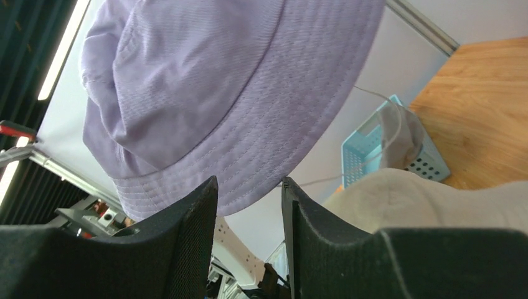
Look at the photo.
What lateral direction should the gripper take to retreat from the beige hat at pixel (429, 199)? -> left
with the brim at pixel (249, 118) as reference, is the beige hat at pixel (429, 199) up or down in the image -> down
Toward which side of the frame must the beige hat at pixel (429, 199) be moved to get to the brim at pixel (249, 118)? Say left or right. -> left
